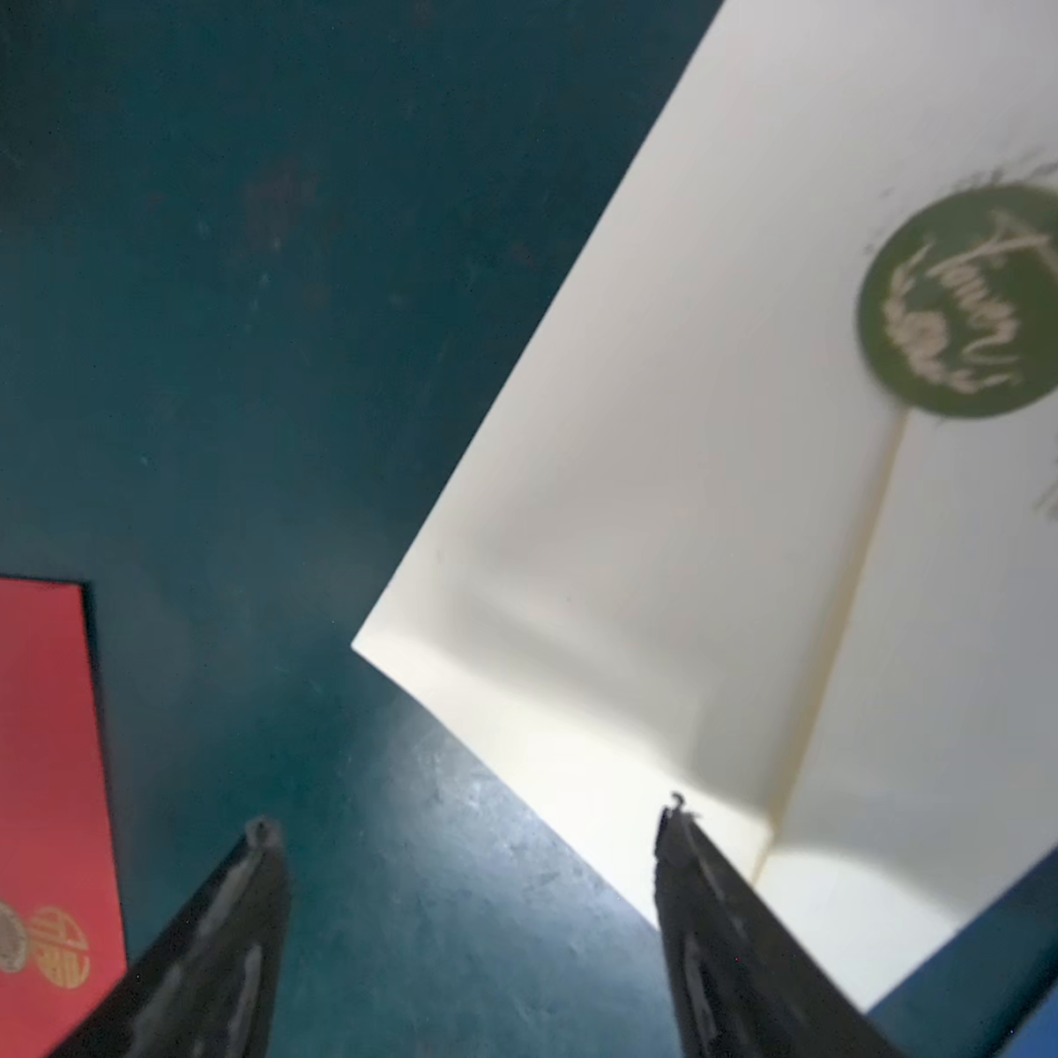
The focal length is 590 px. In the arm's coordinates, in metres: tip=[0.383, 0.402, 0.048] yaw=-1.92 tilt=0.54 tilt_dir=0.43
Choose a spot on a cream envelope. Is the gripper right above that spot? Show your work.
Cream envelope: pixel (742, 551)
Spot straight below the gripper: (513, 774)
Offset right in the image ≈ 0.040 m
Offset up in the image ≈ 0.044 m
Image right, in the arm's axes = (cos(yaw), sin(yaw)) = (cos(-1.92), sin(-1.92)) = (-0.342, -0.940)
Image up, in the arm's axes = (-sin(yaw), cos(yaw)) = (0.940, -0.342)
Move = offset right × image right + offset up × image up = 0.040 × (-0.342, -0.940) + 0.044 × (0.940, -0.342) = (0.028, -0.053) m
New position = tip + move = (0.383, 0.402) + (0.028, -0.053) = (0.411, 0.349) m
Distance to move = √(0.028² + (-0.053)²) = 0.060 m
Lined up (within 0.02 m)? 0.060 ≥ 0.02, so no
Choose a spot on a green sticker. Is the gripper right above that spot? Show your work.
Green sticker: pixel (985, 302)
Spot straight below the gripper: (513, 774)
Offset right in the image ≈ 0.070 m
Offset up in the image ≈ 0.080 m
Image right, in the arm's axes = (cos(yaw), sin(yaw)) = (cos(-1.92), sin(-1.92)) = (-0.342, -0.940)
Image up, in the arm's axes = (-sin(yaw), cos(yaw)) = (0.940, -0.342)
Move = offset right × image right + offset up × image up = 0.070 × (-0.342, -0.940) + 0.080 × (0.940, -0.342) = (0.051, -0.093) m
New position = tip + move = (0.383, 0.402) + (0.051, -0.093) = (0.434, 0.309) m
Distance to move = √(0.051² + (-0.093)²) = 0.106 m
Lined up (within 0.02 m)? 0.106 ≥ 0.02, so no
